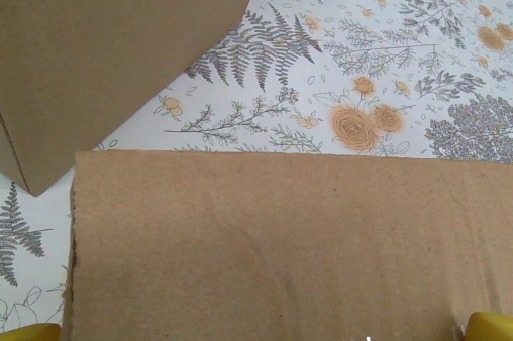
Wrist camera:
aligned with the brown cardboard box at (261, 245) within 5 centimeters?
yep

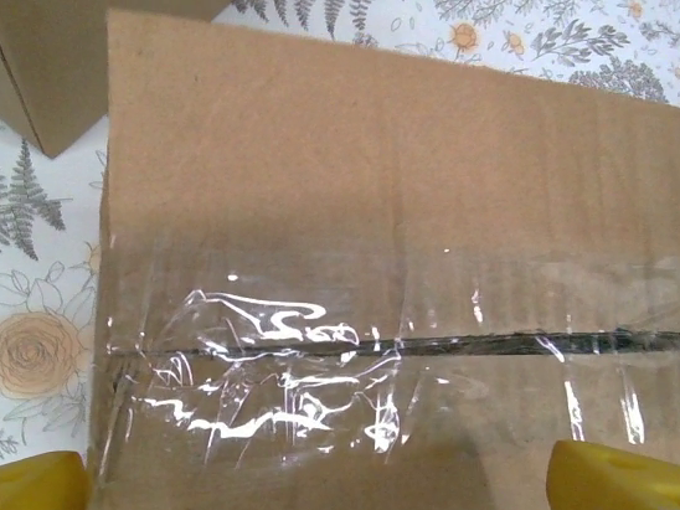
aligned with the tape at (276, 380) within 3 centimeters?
yep

